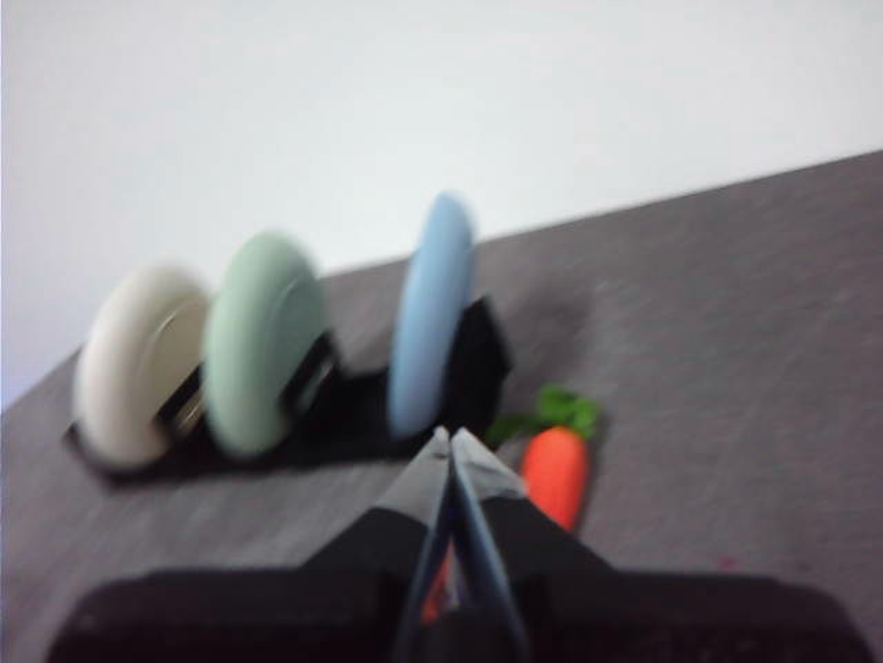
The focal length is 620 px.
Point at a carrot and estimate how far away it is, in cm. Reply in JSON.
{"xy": [556, 456], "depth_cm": 40.5}
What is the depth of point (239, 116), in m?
0.823
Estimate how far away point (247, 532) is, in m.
0.495
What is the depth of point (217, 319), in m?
0.438
